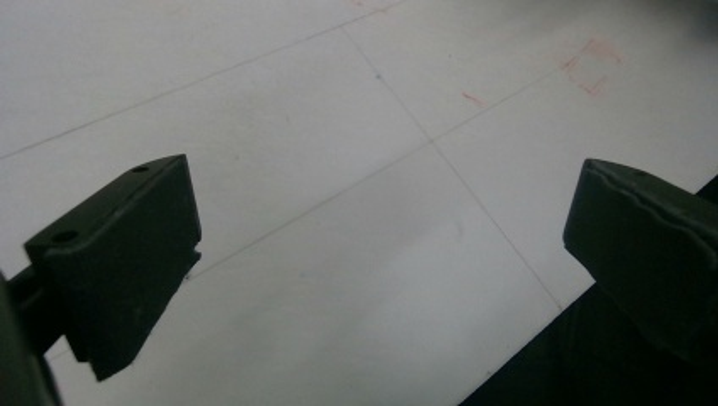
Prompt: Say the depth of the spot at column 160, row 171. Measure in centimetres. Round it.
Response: 7 cm.

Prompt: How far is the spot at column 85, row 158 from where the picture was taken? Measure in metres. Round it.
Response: 0.17 m.

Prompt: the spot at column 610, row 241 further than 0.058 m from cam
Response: Yep.

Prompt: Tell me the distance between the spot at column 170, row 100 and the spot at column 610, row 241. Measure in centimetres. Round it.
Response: 19 cm.

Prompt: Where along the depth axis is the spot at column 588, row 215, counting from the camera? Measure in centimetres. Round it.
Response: 8 cm.

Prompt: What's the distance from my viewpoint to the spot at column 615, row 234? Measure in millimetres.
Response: 73 mm.

